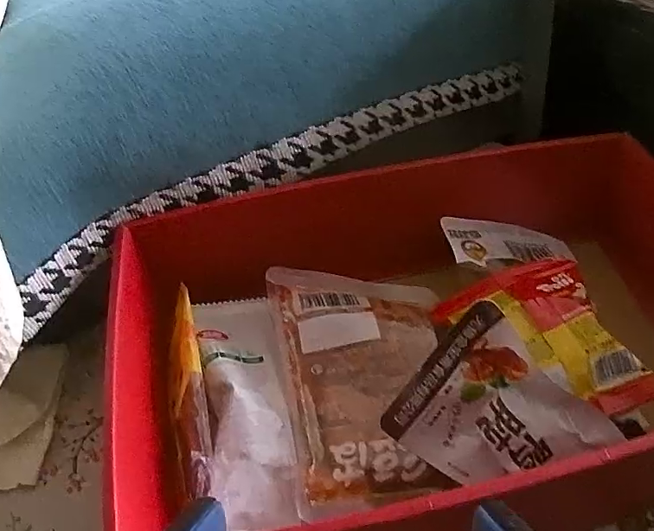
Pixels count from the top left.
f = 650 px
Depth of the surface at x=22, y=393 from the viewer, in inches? 12.1 in
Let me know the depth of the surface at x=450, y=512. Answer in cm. 19.0 cm
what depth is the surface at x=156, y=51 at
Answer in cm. 29.4 cm
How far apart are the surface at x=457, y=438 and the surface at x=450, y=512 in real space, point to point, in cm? 5.9 cm
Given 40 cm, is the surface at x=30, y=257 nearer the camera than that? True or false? true
